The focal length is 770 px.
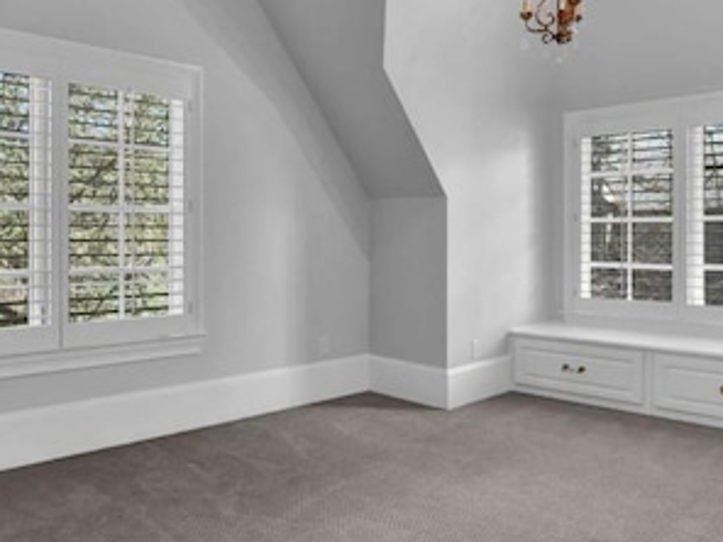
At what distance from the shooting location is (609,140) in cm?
534

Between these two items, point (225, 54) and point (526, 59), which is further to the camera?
point (526, 59)

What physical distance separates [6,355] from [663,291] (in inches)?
155

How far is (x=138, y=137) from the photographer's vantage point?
393cm

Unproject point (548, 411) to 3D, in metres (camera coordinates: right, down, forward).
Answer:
(1.12, 0.84, 4.77)

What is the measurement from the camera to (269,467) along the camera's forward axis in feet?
11.9

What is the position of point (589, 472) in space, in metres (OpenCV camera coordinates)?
(1.04, 0.91, 3.64)

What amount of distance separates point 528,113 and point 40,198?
327 cm

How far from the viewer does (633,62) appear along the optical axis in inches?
196

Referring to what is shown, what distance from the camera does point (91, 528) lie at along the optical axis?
9.45ft

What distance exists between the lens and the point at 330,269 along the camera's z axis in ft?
16.4

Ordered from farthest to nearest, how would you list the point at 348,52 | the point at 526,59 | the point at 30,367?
the point at 526,59, the point at 348,52, the point at 30,367

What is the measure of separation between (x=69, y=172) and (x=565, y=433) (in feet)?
9.58

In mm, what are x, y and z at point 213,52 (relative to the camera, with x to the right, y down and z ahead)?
(-842, -1241, 4279)

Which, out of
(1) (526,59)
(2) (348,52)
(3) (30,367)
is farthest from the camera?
(1) (526,59)

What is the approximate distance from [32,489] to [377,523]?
149 cm

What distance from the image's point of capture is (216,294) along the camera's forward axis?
14.3 ft

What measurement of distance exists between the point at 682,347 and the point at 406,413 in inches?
63.6

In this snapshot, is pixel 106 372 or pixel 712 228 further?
pixel 712 228

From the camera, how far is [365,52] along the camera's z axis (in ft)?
13.7

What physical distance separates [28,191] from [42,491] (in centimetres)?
133

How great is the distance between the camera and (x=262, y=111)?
4.54 meters

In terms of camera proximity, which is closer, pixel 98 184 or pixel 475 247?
pixel 98 184
